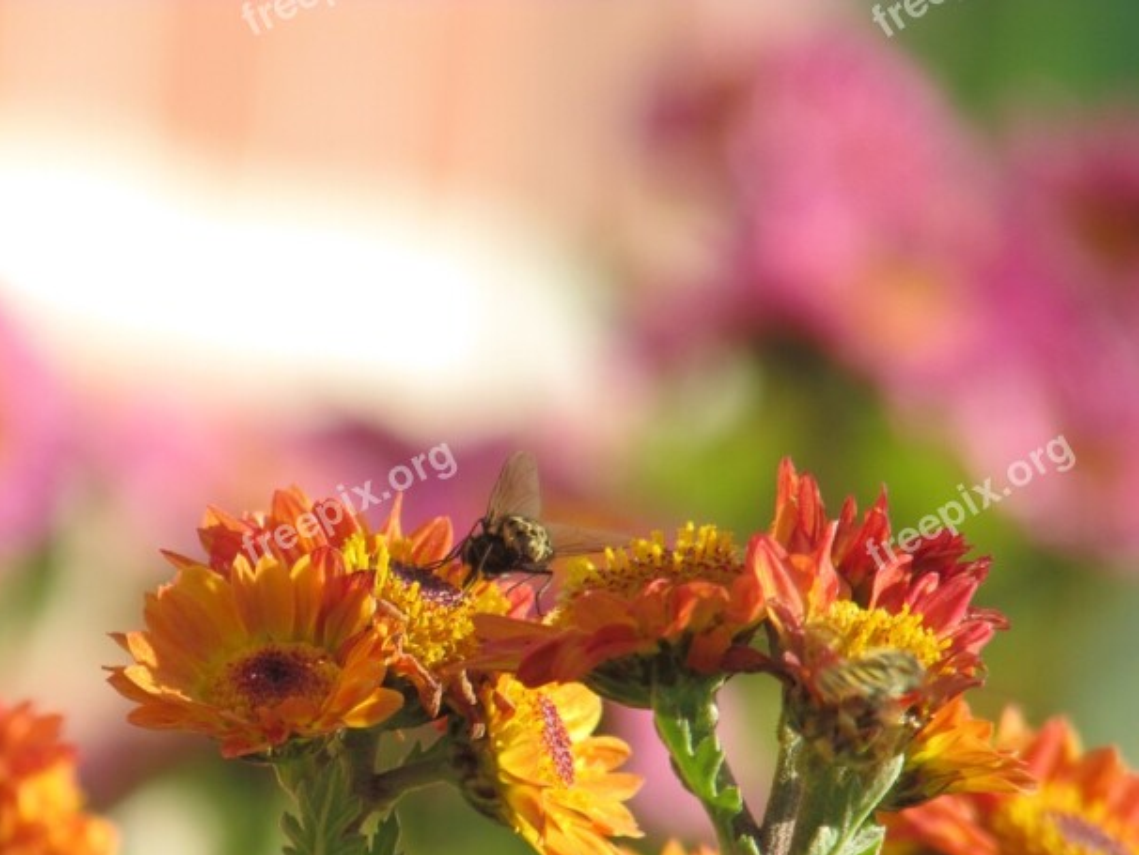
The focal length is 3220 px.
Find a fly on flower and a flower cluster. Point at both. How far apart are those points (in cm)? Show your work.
Fly on flower: pixel (523, 528), depth ≈ 31.3 cm
Flower cluster: pixel (374, 669), depth ≈ 26.6 cm
Gap in the image plane ≈ 1.9 cm
Depth gap = 31.3 - 26.6 = 4.7 cm
Straight-line distance = sqrt(gap in the image plane^2 + depth gap^2) = sqrt(1.9^2 + 4.7^2) = 5.1 cm
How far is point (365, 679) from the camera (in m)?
0.27
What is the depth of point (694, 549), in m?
0.29
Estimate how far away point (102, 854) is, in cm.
31.9
